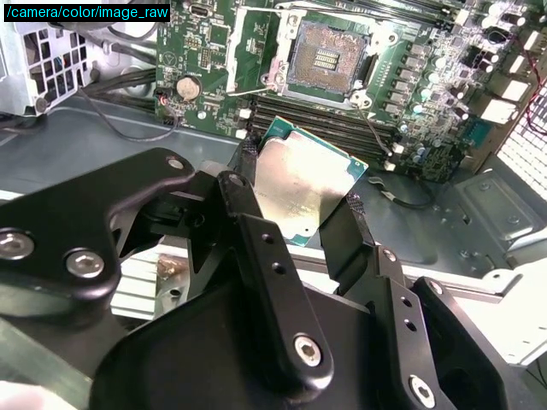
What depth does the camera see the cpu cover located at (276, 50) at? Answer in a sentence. In this image, the depth of the cpu cover located at (276, 50) is roughly 27.6 centimetres.
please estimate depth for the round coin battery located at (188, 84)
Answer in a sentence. The depth of the round coin battery located at (188, 84) is 29.8 centimetres.
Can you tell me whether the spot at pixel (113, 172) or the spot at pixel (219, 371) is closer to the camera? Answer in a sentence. When the spot at pixel (113, 172) and the spot at pixel (219, 371) are compared by distance to the camera, the closer is the spot at pixel (219, 371).
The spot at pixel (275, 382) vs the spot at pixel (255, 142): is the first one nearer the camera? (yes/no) yes
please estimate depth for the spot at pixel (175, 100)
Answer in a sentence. In camera coordinates, the spot at pixel (175, 100) has a depth of 31.2 centimetres.
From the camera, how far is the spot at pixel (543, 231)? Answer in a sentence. The range from the camera to the spot at pixel (543, 231) is 22.1 centimetres.
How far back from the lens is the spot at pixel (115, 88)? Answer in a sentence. The spot at pixel (115, 88) lies at roughly 31.5 centimetres from the camera.
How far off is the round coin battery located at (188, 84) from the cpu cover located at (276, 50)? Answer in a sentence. The 3D distance between the cpu cover located at (276, 50) and the round coin battery located at (188, 84) comes to 8.3 centimetres.
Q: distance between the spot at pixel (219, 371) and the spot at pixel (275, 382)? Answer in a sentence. The vector from the spot at pixel (219, 371) to the spot at pixel (275, 382) has a length of 1.0 centimetres.
